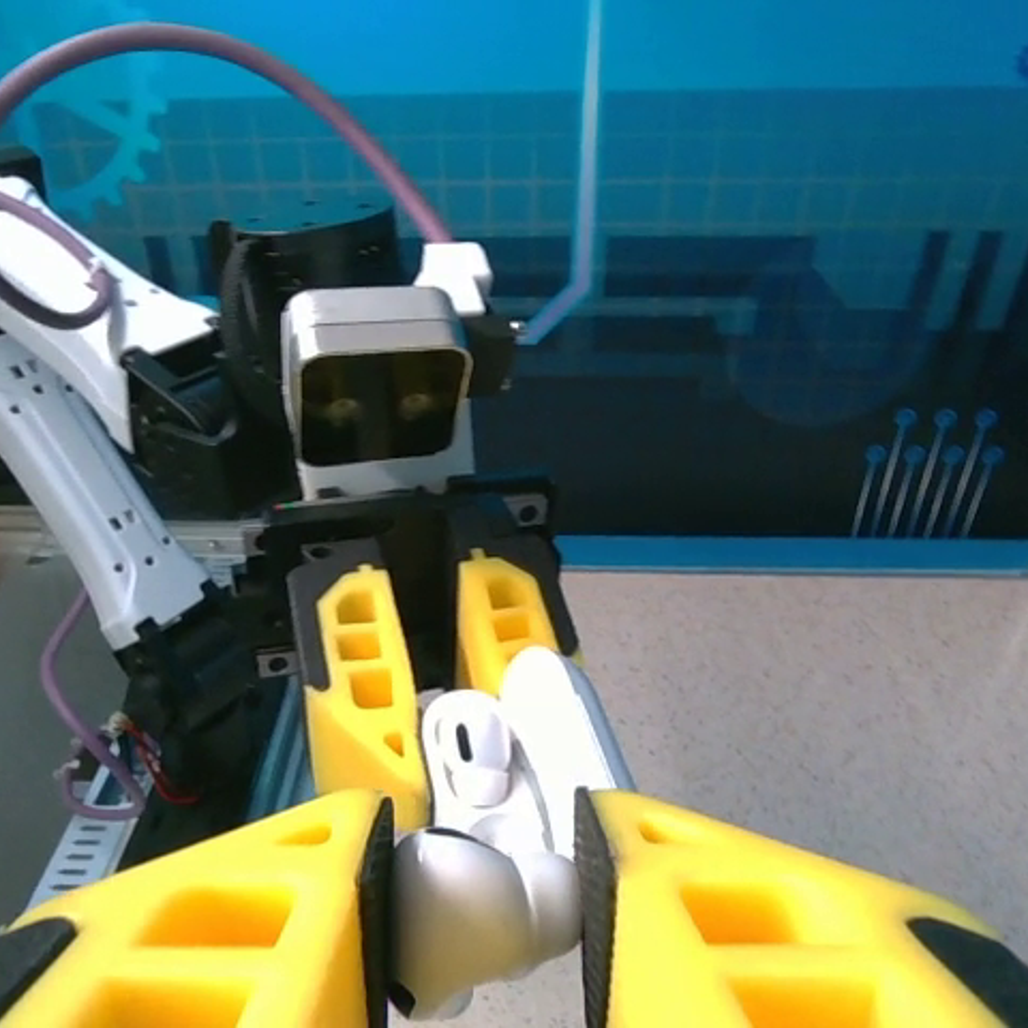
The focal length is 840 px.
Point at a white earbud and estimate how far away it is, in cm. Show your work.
Position in the image: (470, 911)
Opposite edges: (395, 923), (579, 923)
Size in the image = 579 - 395 = 184 px
Physical size ≈ 1.9 cm
Depth = focal length × physical size / size in the image = 840 × 1.9 / 184 = 8.7 cm
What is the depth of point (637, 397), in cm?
78.3
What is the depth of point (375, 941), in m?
0.08
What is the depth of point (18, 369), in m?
0.48
